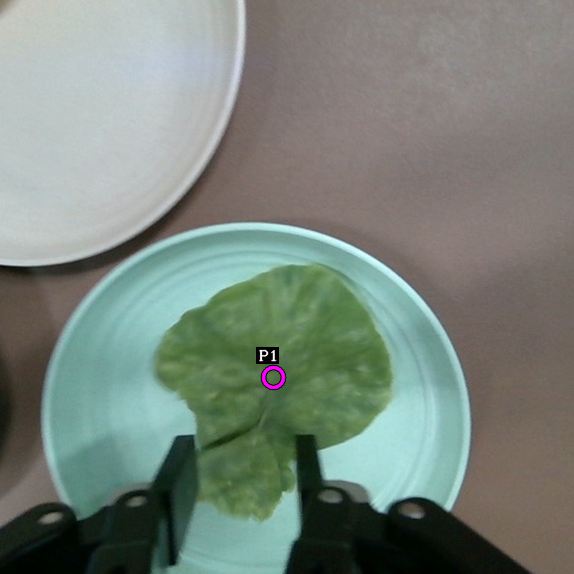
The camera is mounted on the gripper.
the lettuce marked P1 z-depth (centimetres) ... 21.4
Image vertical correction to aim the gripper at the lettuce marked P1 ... up
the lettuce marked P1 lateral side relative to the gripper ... right
